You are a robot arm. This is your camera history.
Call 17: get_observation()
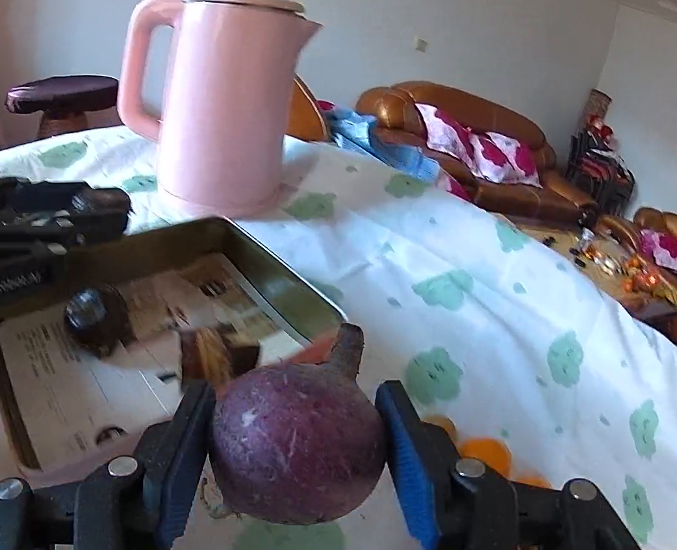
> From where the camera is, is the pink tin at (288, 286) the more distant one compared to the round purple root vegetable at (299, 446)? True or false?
true
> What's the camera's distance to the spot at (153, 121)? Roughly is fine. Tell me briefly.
0.38 meters from the camera.
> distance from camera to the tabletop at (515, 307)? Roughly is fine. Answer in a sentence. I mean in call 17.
The tabletop at (515, 307) sits about 0.37 meters away.
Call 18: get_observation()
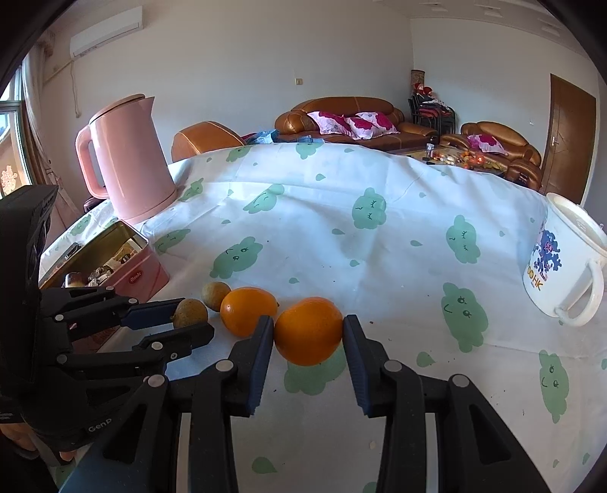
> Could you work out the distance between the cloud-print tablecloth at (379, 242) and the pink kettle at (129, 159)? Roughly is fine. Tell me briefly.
About 0.41 meters, straight-line.
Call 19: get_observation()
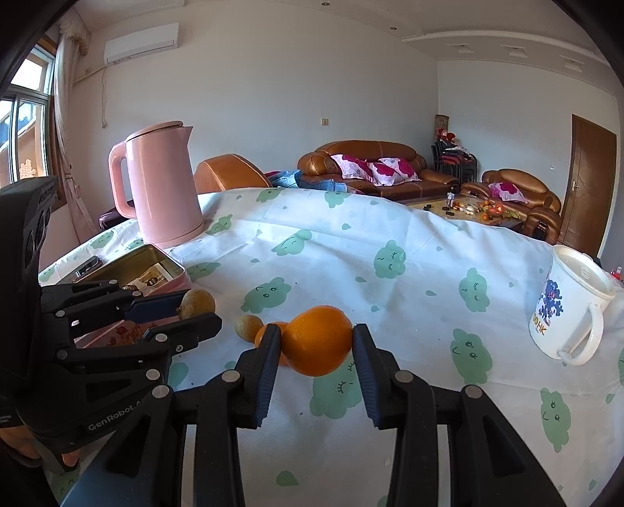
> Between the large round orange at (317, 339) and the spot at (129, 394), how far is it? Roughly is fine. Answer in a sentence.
The distance is about 0.09 meters.
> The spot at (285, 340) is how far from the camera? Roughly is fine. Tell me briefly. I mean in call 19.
Estimated at 0.12 meters.
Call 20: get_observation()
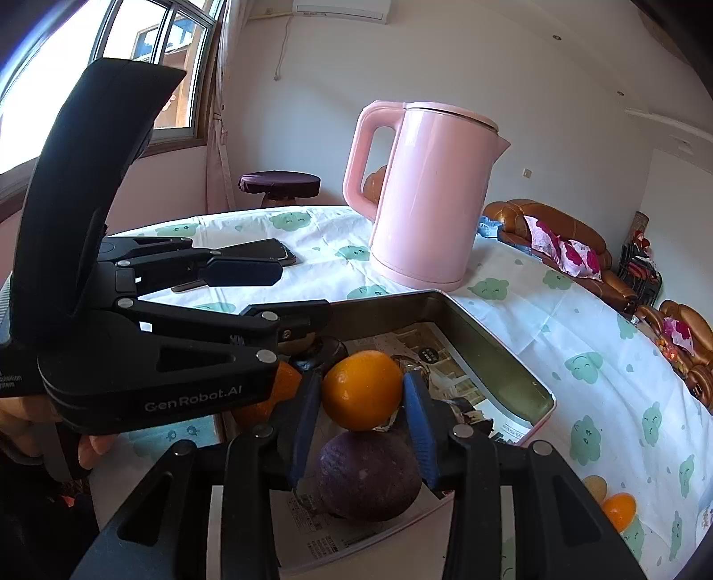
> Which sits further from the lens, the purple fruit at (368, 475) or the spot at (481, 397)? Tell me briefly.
The spot at (481, 397).
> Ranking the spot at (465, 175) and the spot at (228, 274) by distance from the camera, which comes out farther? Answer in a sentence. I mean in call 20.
That's the spot at (465, 175).
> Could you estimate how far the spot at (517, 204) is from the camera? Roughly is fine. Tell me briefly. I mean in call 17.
2.42 meters, roughly.
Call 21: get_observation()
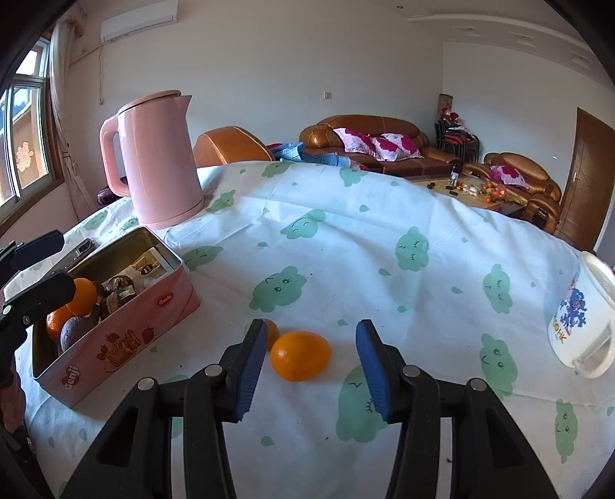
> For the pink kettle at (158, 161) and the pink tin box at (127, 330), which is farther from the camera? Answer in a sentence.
The pink kettle is deeper.
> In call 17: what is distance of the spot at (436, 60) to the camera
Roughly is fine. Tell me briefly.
Looks like 2.67 meters.
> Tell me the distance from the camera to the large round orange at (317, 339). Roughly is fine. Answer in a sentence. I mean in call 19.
The large round orange at (317, 339) sits about 0.11 meters away.
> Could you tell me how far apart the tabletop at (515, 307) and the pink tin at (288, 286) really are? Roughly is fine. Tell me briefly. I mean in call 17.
Looks like 0.24 meters.
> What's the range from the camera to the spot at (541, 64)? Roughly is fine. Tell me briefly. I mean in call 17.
3.02 meters from the camera.
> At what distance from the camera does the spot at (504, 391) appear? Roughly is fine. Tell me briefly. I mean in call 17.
Estimated at 0.29 meters.
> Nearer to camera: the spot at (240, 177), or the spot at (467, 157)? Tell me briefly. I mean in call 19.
Going with the spot at (240, 177).
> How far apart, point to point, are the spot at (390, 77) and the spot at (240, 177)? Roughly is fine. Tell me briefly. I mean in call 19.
About 3.11 meters, straight-line.
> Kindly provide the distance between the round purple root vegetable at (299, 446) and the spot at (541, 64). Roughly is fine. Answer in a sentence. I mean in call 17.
It comes to 4.06 meters.
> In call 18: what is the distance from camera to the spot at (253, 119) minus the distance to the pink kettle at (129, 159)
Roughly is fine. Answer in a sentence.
I'd say 1.94 meters.
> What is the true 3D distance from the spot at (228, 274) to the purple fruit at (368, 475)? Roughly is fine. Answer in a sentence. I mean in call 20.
The distance is about 0.13 meters.
